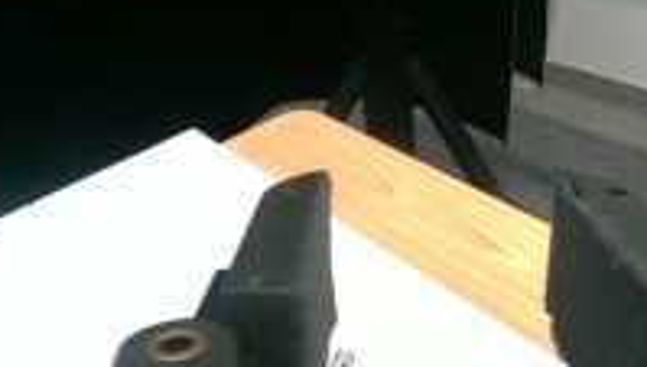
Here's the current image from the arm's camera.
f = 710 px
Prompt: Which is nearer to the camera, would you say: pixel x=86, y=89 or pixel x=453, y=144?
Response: pixel x=86, y=89

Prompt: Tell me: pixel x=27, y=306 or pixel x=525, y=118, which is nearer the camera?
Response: pixel x=27, y=306

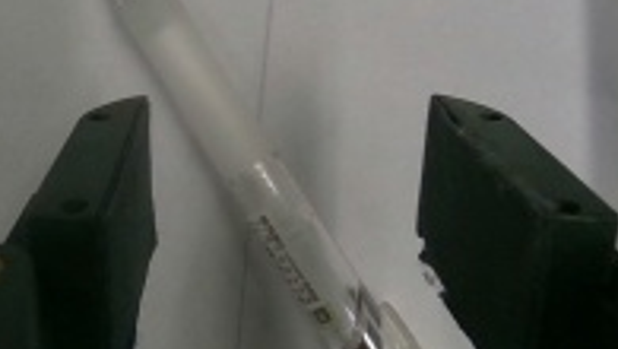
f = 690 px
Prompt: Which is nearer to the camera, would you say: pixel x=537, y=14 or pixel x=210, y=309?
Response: pixel x=210, y=309

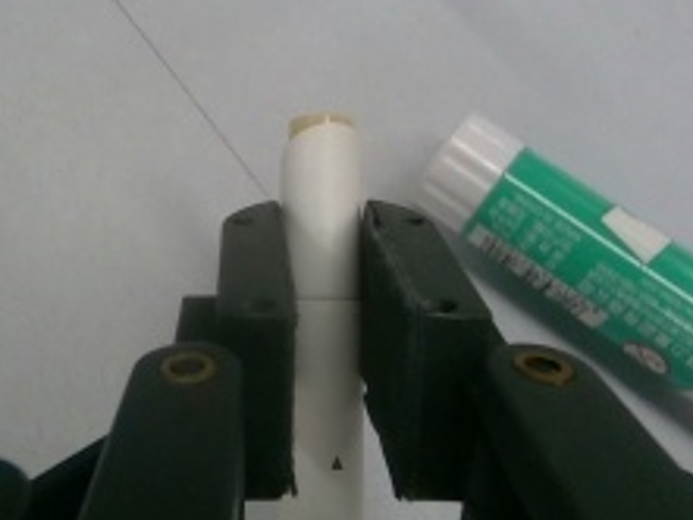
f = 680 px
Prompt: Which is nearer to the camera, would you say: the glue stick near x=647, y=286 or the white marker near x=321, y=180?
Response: white marker

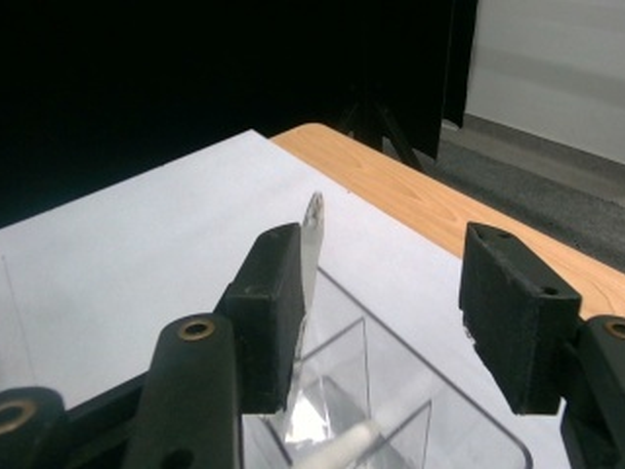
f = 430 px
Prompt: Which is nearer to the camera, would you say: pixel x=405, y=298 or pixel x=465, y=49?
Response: pixel x=405, y=298

